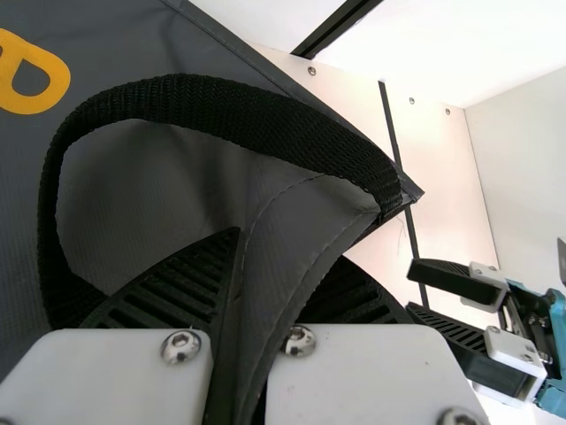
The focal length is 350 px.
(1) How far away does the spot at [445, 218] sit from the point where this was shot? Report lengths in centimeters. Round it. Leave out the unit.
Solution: 64
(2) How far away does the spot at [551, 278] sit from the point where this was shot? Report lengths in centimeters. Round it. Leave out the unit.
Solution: 66
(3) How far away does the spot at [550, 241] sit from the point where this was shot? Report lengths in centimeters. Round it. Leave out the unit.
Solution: 65
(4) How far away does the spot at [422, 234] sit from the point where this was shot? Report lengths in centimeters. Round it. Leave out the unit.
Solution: 58
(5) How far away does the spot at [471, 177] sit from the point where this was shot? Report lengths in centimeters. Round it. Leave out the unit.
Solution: 74
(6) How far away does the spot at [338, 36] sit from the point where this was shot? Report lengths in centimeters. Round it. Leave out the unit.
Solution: 46
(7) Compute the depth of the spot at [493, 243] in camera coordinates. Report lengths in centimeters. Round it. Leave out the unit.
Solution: 74
